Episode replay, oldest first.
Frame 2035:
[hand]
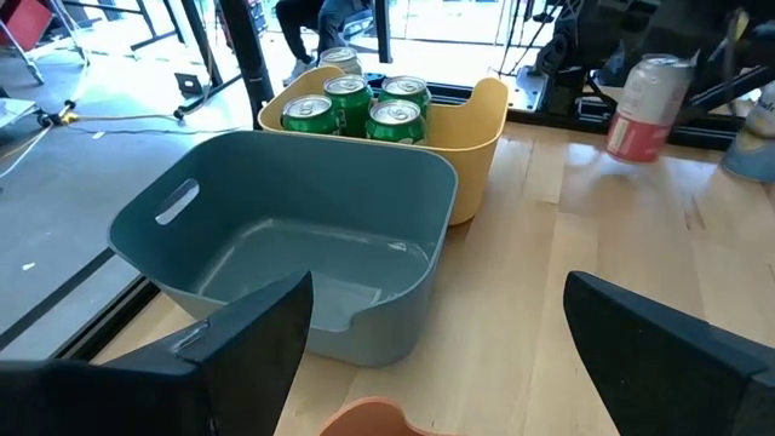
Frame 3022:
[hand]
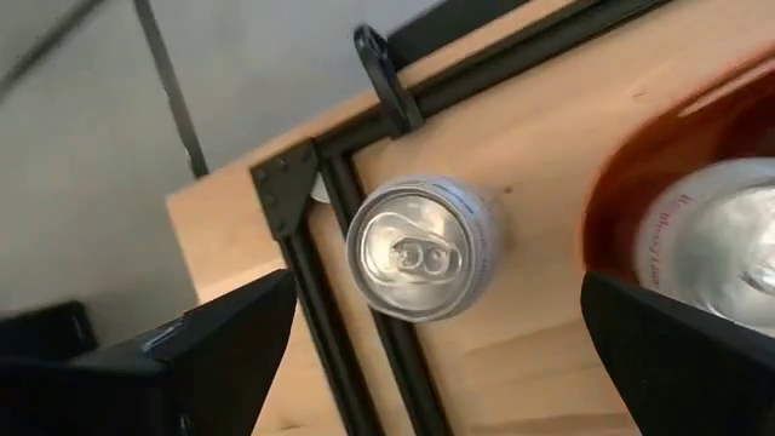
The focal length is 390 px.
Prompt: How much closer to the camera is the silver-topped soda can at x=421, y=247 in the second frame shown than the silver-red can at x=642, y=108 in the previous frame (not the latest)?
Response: 32.0 cm

